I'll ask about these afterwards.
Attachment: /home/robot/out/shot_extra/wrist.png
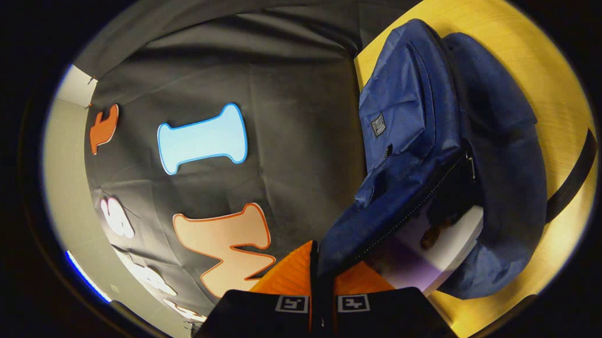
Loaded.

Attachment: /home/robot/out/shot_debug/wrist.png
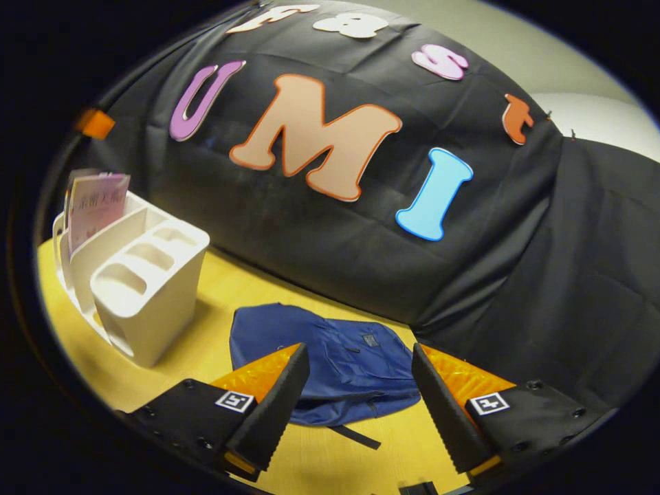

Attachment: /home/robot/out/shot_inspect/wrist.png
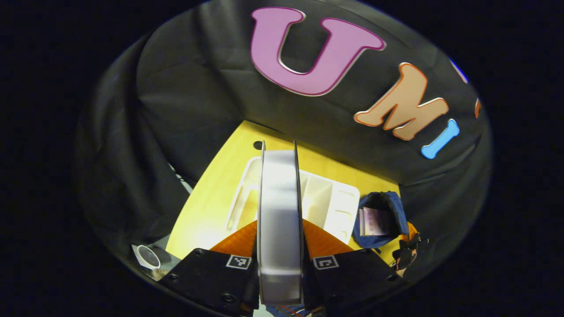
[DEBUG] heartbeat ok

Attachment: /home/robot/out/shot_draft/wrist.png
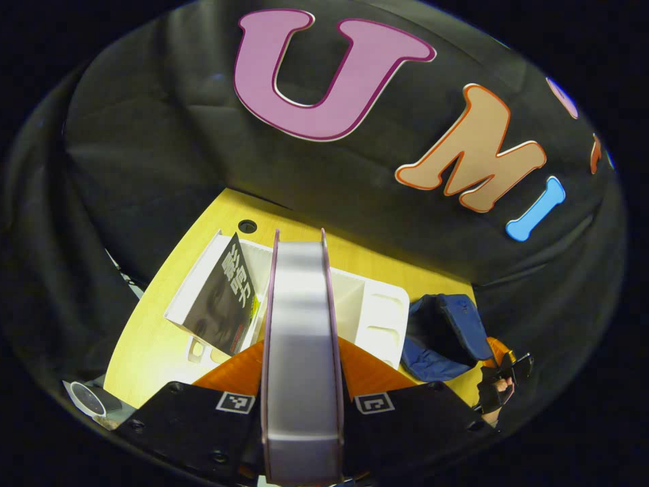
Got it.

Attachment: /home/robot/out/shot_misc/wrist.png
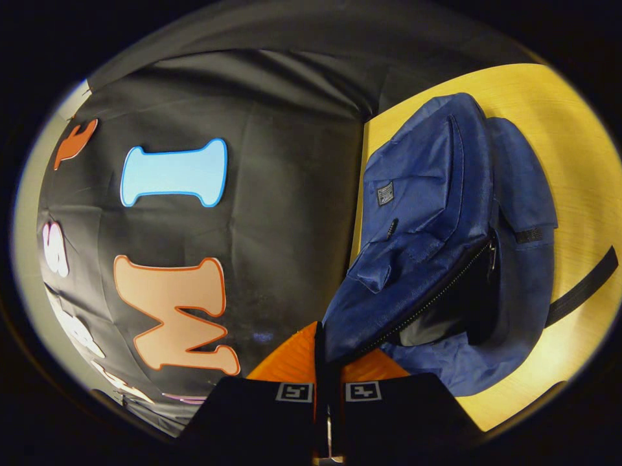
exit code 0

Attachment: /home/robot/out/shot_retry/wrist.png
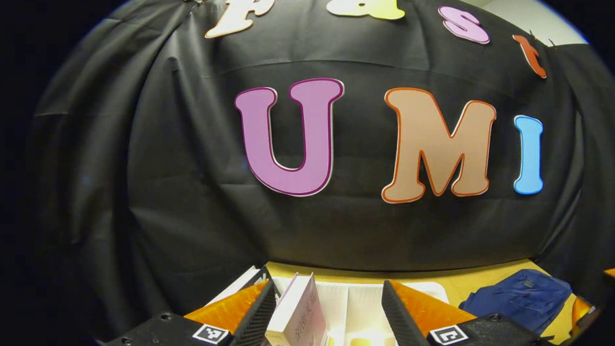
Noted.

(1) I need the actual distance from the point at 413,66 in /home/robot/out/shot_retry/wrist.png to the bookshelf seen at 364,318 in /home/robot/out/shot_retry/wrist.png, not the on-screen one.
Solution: 26.6 inches
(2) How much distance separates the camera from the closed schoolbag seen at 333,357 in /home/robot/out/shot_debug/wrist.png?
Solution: 16.0 inches
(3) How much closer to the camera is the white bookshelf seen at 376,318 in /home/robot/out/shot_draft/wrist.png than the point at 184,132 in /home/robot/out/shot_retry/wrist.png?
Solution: 8.4 inches
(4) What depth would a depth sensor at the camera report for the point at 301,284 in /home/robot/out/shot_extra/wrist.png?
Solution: 3.2 inches
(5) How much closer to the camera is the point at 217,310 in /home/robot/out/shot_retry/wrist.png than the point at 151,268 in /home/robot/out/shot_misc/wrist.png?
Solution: 11.3 inches
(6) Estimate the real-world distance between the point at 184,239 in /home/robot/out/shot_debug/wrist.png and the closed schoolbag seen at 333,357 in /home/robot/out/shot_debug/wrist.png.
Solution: 15.1 inches
